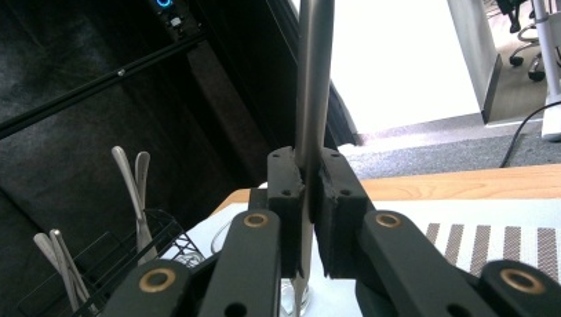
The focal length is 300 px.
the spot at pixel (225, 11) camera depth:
1.38 m
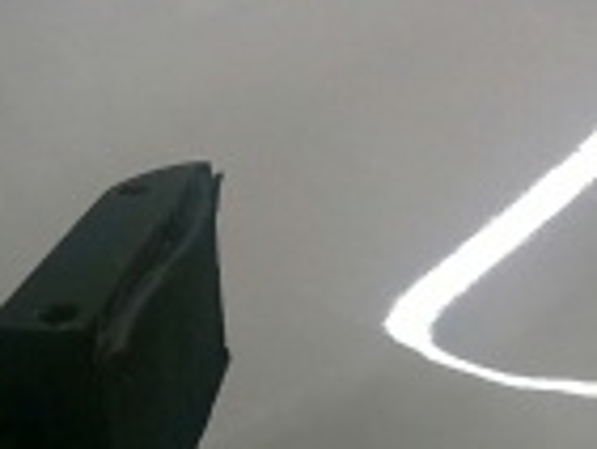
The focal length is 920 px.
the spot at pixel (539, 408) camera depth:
0.14 m
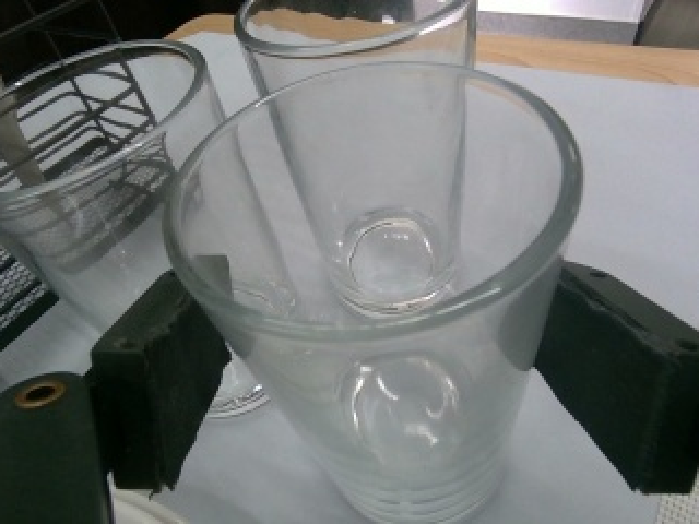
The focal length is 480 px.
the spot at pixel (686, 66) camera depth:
0.28 m
